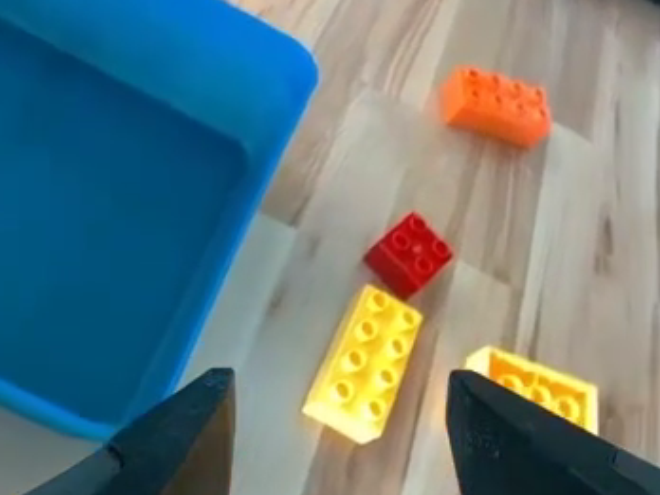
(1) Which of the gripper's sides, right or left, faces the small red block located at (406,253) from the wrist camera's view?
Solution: Right.
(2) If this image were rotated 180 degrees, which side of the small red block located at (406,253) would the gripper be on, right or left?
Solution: Right.
